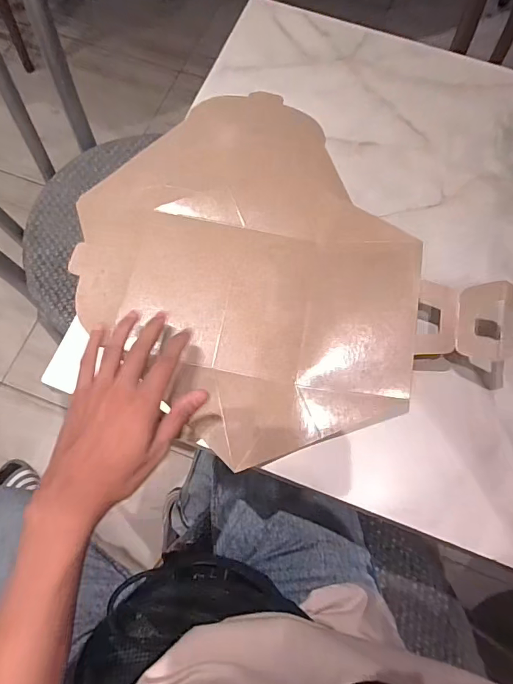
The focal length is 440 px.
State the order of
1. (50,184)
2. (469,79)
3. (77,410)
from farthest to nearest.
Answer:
(50,184), (469,79), (77,410)

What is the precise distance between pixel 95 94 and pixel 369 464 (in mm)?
1351

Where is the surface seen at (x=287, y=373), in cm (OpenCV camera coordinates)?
(2.9, 3.1, 42.7)

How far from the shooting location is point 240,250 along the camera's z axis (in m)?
0.474

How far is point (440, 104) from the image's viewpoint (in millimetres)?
568

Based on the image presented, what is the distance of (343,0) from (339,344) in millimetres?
1878

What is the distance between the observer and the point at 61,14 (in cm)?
160.8

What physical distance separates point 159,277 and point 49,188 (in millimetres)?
461

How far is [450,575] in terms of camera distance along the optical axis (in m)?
1.004

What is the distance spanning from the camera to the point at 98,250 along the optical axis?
1.488 ft

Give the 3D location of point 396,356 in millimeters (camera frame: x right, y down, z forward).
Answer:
(132, 14, 424)

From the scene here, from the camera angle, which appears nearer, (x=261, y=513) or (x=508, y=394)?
(x=508, y=394)

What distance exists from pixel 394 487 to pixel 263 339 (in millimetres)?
184

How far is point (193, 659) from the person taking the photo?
38.2cm

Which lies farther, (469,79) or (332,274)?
(469,79)

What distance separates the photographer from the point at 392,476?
1.336 ft

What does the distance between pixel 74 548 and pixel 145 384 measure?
0.434ft

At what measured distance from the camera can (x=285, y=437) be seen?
40.4 centimetres

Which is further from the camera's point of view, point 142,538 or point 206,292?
point 142,538

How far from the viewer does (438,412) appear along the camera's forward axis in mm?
430

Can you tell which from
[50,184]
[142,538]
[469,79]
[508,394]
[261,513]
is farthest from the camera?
[142,538]

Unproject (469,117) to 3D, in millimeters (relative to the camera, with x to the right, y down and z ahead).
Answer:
(262, -277, 561)

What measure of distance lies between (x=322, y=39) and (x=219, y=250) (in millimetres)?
351
